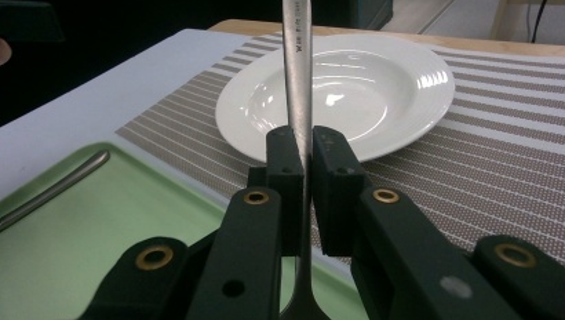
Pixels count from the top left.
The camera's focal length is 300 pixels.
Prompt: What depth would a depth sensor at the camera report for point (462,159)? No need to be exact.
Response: about 0.23 m

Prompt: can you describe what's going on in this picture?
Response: a dark gripper is holding a shiny metal utensil upright between its jaws. behind it there's a round dish on a striped placemat, and off to the left there's a tray with another metal piece lying on it. it all seems to be set out on a table.

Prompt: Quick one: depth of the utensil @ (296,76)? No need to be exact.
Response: about 0.13 m

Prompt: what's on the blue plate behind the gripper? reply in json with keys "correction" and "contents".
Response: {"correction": "the plate is white, not blue", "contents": "it looks empty"}

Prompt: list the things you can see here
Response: gripper, metal utensils, plate, placemat, tray, table

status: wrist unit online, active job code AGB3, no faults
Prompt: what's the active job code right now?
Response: AGB3

